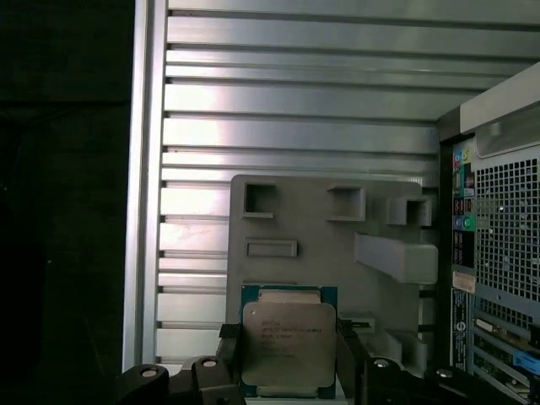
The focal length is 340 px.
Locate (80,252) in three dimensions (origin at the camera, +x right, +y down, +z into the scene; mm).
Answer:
(-679, 169, 1203)

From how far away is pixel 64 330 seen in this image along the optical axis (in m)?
1.194

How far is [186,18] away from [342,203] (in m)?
0.282

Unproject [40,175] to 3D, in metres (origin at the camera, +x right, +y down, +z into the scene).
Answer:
(-0.825, -0.109, 1.199)

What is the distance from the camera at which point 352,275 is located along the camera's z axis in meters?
0.377

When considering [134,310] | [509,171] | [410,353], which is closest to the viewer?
[509,171]

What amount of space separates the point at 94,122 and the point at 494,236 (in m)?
1.275

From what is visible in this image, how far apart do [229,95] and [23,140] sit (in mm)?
1173

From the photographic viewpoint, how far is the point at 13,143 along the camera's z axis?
1.167 m

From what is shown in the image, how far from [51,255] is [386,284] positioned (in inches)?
48.62

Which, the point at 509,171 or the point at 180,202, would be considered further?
the point at 180,202

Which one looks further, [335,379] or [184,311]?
[184,311]

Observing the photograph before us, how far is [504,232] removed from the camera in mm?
291

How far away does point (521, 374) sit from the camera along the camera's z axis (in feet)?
0.890

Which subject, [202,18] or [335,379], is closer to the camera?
[335,379]

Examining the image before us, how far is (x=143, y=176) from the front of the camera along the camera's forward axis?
0.382 meters

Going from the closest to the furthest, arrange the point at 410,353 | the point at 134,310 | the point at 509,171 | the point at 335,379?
1. the point at 335,379
2. the point at 509,171
3. the point at 410,353
4. the point at 134,310

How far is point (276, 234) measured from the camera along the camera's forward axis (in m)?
0.376

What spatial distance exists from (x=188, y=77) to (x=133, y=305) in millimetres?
267

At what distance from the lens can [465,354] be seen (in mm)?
367

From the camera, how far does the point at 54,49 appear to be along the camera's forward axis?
1208mm

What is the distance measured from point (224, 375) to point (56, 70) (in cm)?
144.4

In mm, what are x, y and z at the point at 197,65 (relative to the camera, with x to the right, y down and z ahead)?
(-82, -163, 387)
